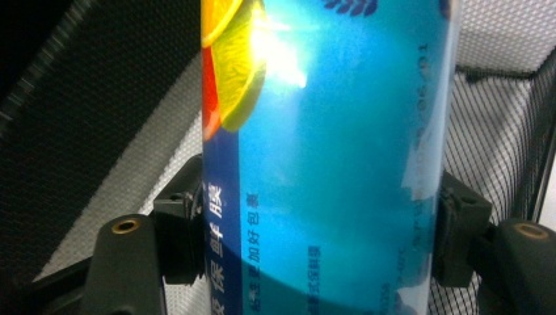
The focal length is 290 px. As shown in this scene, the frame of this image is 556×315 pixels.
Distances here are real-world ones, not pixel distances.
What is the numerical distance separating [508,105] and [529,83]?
1.9 cm

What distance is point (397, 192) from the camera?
0.187 feet

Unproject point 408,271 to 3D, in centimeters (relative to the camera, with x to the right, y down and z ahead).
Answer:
(2.9, 2.5, 6.2)

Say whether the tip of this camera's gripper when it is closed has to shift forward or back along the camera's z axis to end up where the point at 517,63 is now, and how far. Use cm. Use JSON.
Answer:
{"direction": "forward", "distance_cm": 6.7}

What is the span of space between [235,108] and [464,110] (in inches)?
7.37

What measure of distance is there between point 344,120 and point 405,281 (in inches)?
1.53

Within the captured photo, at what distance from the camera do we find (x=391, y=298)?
61mm

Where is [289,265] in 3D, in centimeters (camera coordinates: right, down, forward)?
(0.2, 2.2, 5.8)

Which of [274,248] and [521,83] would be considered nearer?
[274,248]

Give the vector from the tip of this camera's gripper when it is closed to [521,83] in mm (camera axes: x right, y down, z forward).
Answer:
(146, -54, 68)

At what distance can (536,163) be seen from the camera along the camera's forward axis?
0.524 ft

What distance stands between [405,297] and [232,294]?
0.039 m

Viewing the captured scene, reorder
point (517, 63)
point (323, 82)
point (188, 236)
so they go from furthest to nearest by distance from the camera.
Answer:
1. point (517, 63)
2. point (188, 236)
3. point (323, 82)

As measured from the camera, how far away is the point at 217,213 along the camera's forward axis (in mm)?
64

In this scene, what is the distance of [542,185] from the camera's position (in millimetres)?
155

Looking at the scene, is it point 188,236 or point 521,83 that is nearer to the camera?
point 188,236

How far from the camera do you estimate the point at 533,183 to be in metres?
0.157

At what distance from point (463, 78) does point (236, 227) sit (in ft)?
0.662

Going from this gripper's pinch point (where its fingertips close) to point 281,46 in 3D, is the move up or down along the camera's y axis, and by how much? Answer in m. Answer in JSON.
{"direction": "up", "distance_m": 0.026}

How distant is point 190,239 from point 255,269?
21 mm

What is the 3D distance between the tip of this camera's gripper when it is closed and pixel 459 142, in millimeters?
129

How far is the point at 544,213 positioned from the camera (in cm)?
15.1

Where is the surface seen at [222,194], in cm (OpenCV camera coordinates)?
(-1.2, 0.8, 6.2)

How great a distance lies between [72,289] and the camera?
0.062 meters

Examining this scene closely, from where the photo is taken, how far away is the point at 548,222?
0.149 metres

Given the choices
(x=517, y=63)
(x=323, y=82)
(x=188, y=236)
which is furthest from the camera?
(x=517, y=63)
